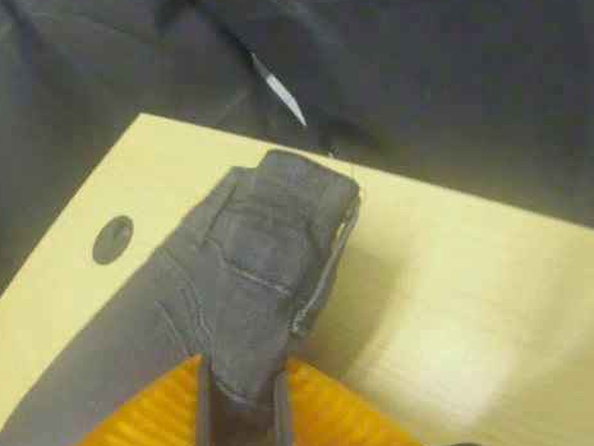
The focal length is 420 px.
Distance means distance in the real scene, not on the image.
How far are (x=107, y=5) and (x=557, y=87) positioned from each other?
0.56 meters

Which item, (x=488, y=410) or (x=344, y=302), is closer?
(x=488, y=410)

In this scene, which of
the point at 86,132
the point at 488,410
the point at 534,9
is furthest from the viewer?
the point at 86,132

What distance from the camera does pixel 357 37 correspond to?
0.42 m

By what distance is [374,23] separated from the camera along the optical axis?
396mm

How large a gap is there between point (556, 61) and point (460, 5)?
11.8 centimetres

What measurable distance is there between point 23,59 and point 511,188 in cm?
68.6

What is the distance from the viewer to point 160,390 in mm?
109

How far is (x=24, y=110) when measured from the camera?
0.43 metres

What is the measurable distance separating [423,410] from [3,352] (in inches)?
14.92

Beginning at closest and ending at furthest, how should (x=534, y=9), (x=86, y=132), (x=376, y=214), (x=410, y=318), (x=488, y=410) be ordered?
1. (x=488, y=410)
2. (x=410, y=318)
3. (x=376, y=214)
4. (x=534, y=9)
5. (x=86, y=132)

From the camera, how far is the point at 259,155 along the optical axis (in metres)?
0.29

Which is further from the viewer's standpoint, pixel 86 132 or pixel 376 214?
pixel 86 132

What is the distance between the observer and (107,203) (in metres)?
0.36

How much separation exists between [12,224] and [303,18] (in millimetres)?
510

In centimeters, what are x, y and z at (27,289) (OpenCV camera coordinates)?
(-27.4, 8.6, 35.2)

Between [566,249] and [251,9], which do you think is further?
[251,9]

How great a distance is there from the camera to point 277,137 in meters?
0.70

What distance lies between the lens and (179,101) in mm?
564

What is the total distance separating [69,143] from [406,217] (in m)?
0.48

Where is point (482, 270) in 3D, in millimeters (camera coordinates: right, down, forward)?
(88, 26, 178)

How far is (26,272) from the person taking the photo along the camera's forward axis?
14.80 inches

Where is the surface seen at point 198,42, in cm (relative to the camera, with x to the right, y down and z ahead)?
(-13.7, -29.6, 52.8)
